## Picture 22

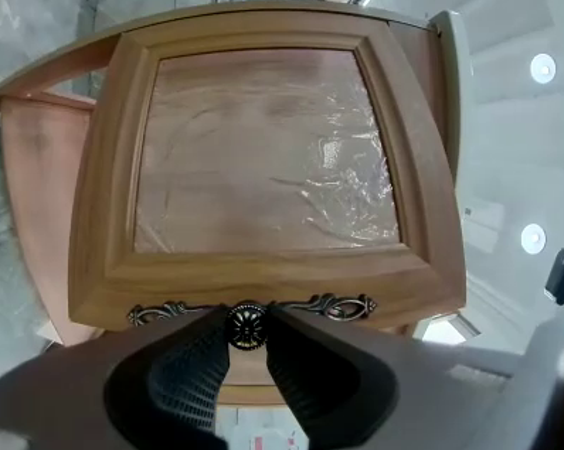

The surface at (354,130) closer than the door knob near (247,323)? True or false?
False
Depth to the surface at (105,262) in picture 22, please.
It's about 114 mm away.
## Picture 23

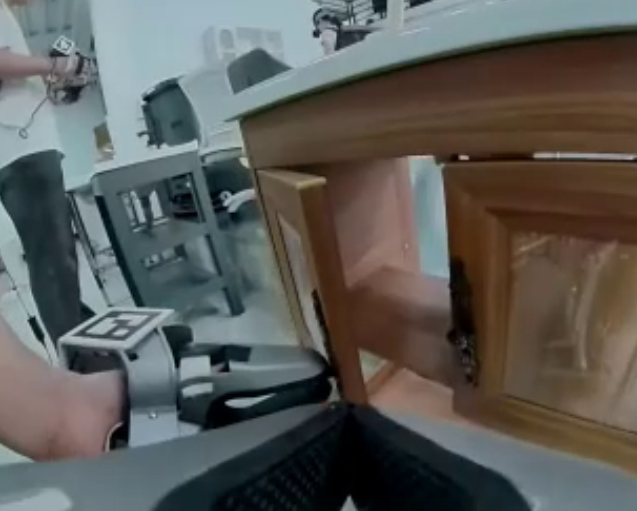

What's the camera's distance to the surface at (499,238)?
Roughly 218 mm.
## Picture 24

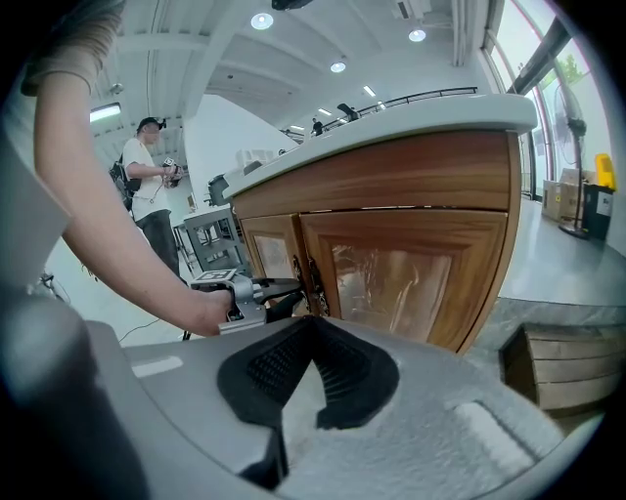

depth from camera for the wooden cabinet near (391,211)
149 mm or so.
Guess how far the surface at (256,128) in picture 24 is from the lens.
About 3156 mm.
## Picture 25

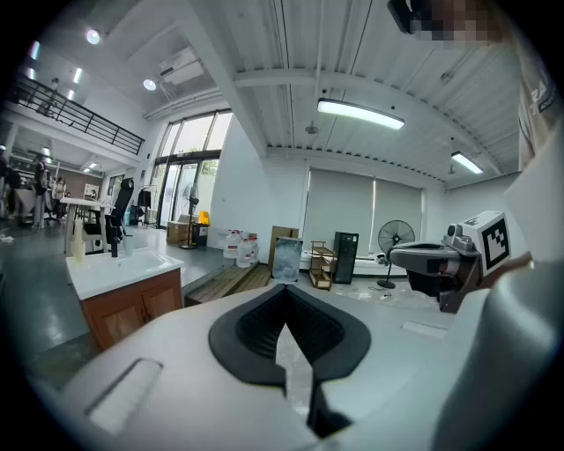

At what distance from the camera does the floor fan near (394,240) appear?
It's 2318 mm away.
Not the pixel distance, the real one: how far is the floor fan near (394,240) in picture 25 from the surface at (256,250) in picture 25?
Just about 2938 mm.
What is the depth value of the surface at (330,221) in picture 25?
Estimated at 3053 mm.
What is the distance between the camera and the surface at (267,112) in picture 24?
I'd say 5474 mm.
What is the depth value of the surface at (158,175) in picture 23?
Roughly 1109 mm.
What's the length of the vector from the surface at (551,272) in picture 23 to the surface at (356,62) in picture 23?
Best guess: 222 mm.
